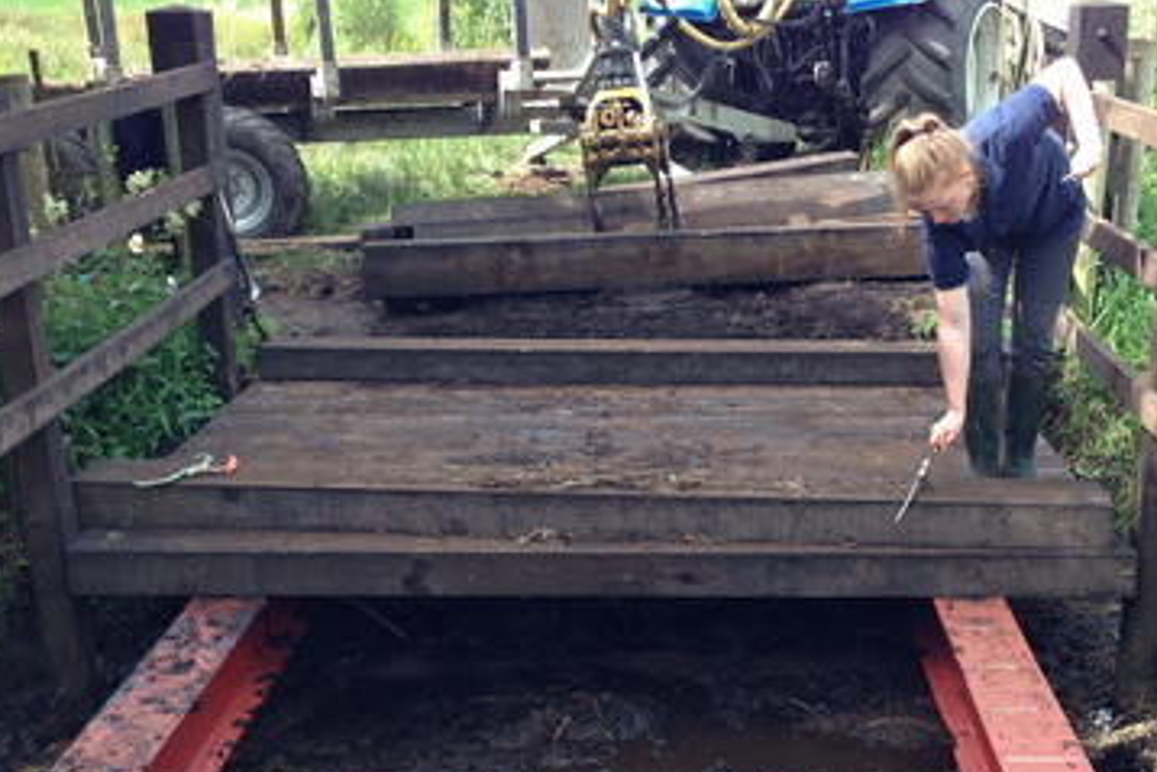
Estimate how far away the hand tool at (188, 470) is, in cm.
472.3
